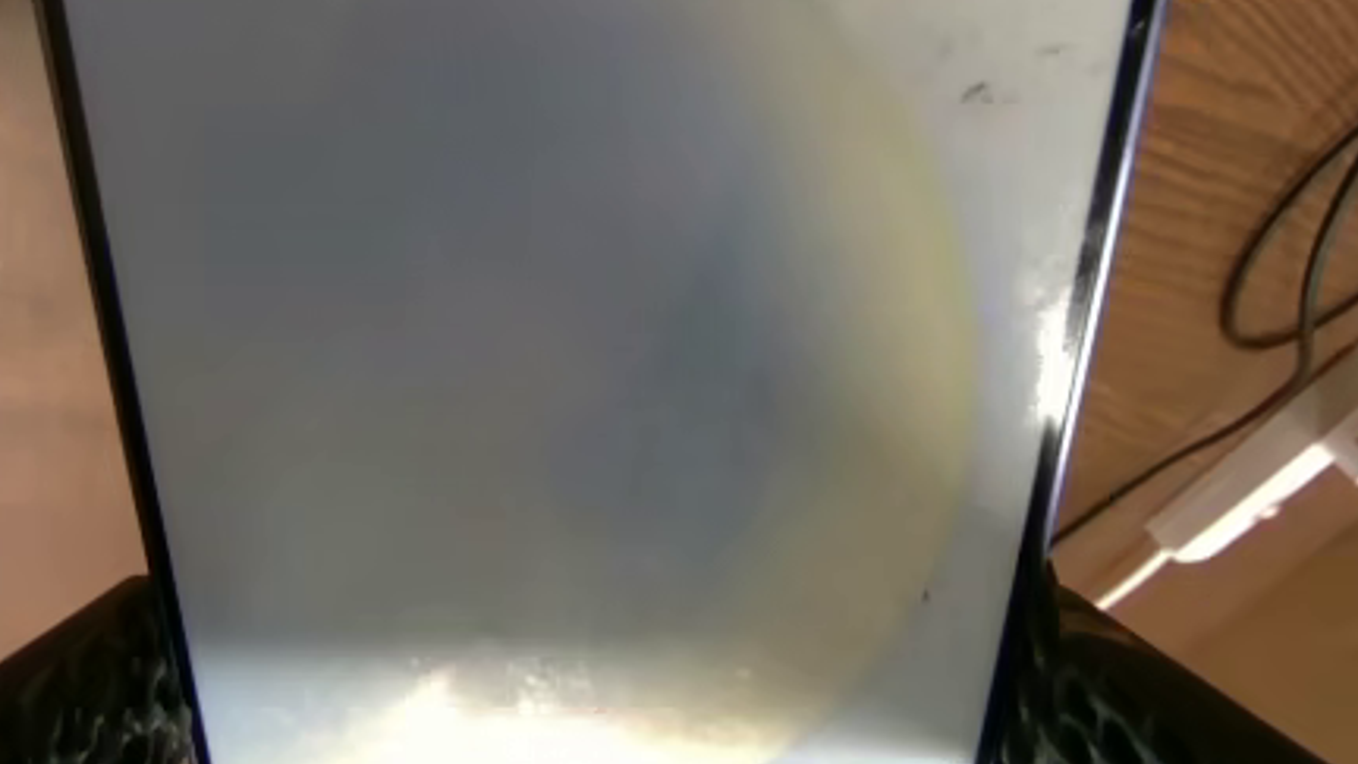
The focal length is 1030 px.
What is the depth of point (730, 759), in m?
0.09
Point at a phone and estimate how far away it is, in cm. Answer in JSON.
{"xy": [601, 17], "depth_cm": 7.0}
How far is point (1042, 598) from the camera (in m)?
0.09
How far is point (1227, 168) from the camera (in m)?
0.34
